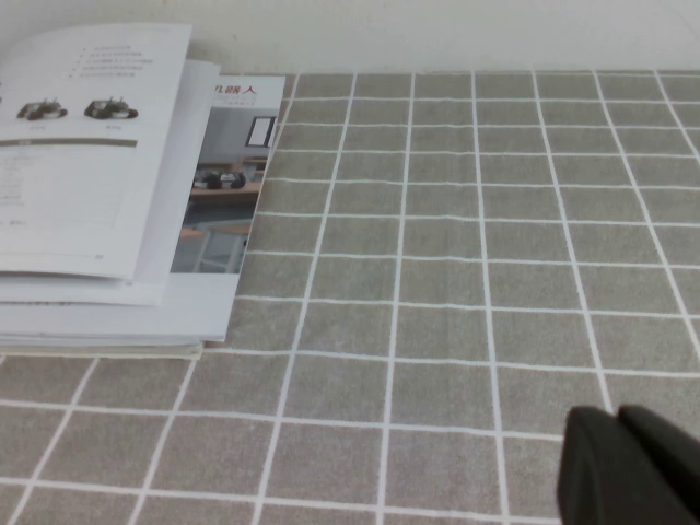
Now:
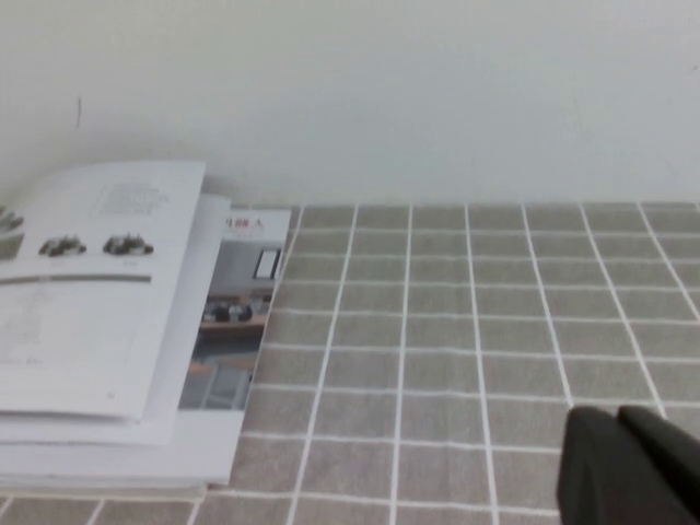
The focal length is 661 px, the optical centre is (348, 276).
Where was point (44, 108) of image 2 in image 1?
out of view
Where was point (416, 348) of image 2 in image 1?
[416, 215]
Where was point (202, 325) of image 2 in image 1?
[193, 192]
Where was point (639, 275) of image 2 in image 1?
[652, 141]
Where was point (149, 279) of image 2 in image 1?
[134, 143]
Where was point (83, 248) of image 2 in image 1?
[64, 112]
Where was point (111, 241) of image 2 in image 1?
[92, 104]
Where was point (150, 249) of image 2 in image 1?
[134, 114]
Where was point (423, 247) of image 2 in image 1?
[426, 116]
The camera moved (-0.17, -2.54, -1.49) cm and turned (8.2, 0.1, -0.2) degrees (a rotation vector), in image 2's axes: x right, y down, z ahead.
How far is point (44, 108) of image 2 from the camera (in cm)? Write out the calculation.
Same point in image 1: out of view, so can't triangulate
Depth ≈ 57.4 cm
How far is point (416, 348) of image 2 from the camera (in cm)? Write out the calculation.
Same point in image 1: (416, 215)
Lens distortion: small
With the camera's turn undone = (416, 215) rotated by (-8.2, -0.1, 0.2) degrees = (415, 310)
Disparity in y = 310 − 348 = -38 px
Pixels from centre = 310 − 276 = 34 px
Depth = (focal length × move down − pixels from centre × move ahead) ÷ disparity = (661 × (-2.54) − 34 × (-1.49)) ÷ (-38) = (-1678.94 − (-50.66)) ÷ (-38) = -1628.28 ÷ (-38) = 42.8 cm
